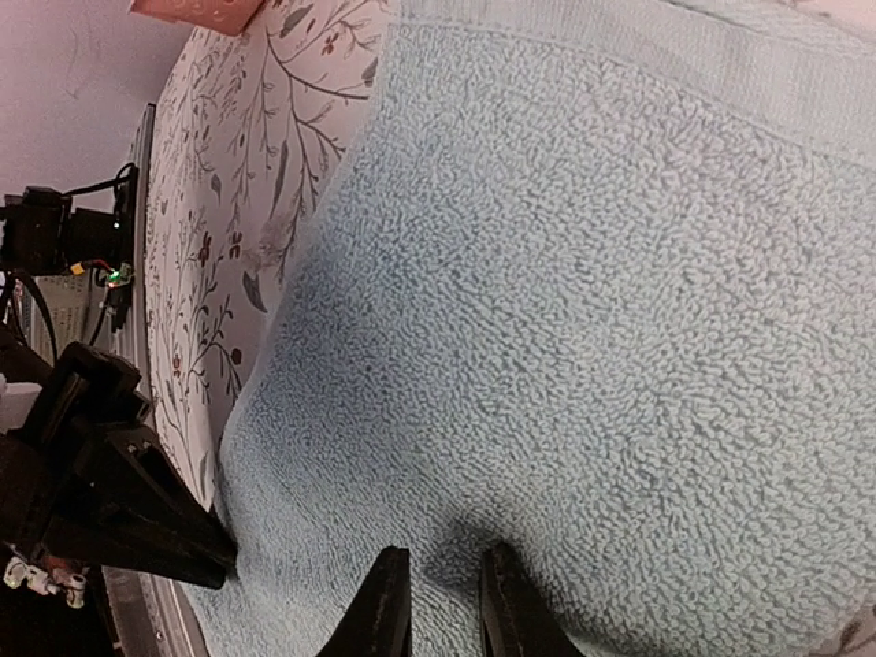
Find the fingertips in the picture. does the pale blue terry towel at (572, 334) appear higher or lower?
higher
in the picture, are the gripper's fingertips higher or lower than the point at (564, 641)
higher
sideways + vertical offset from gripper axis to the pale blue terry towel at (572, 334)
right by 0.025 m, up by 0.048 m
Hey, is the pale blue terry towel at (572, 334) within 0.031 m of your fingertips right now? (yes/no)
no
